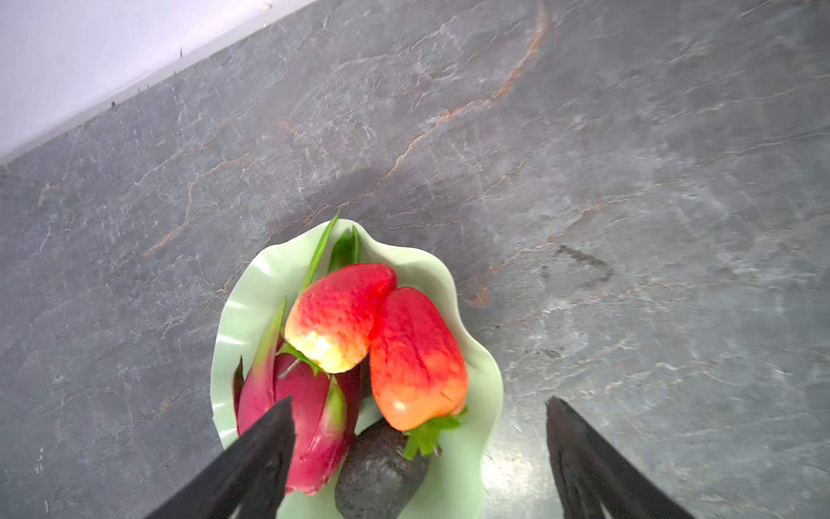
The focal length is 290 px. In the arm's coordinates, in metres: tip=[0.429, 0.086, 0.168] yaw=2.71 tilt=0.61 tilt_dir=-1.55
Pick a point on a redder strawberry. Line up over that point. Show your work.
Redder strawberry: pixel (416, 355)
Going straight down, the gripper lands at: (452, 355)
Gap right in the image: about -0.019 m
Gap up in the image: about 0.001 m
Image right, in the arm's axes = (cos(yaw), sin(yaw)) = (cos(2.71), sin(2.71)) = (-0.908, 0.418)
Image up, in the arm's axes = (-sin(yaw), cos(yaw)) = (-0.418, -0.908)
Move = gap right * image right + gap up * image up = -0.019 * (-0.908, 0.418) + 0.001 * (-0.418, -0.908) = (0.017, -0.009) m
Target = tip + move = (0.429, 0.086) + (0.017, -0.009) = (0.446, 0.077) m
Length of the move = sqrt(0.017^2 + (-0.009)^2) = 0.019 m
Lined up before moving (within 0.02 m)? 0.019 < 0.02, so yes
